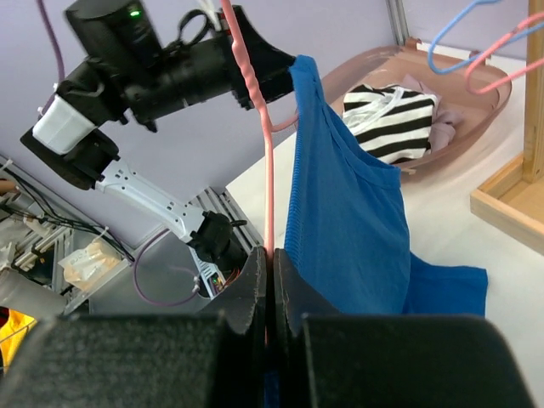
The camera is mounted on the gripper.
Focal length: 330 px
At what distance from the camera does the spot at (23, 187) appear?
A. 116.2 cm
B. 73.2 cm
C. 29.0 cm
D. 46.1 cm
B.
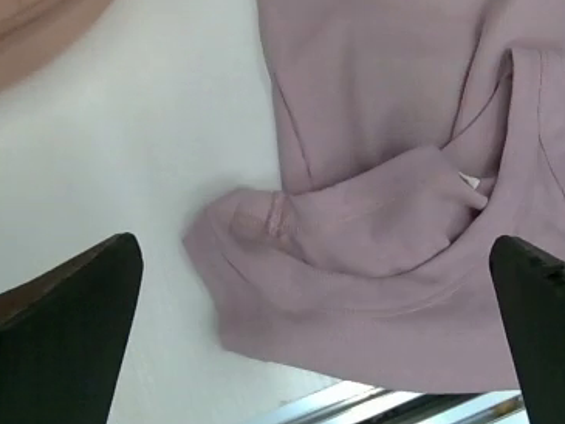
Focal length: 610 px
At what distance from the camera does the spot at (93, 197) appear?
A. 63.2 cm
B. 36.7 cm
B.
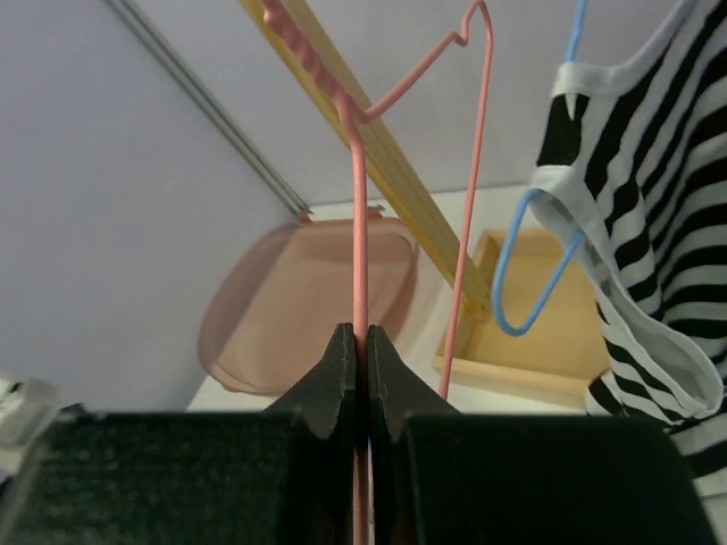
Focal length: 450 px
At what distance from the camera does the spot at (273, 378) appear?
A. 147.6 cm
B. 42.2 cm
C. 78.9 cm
C.
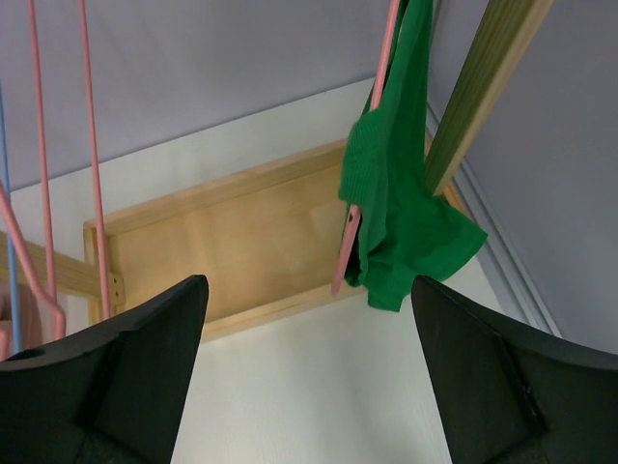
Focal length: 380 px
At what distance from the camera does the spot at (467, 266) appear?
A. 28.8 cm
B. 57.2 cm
B.
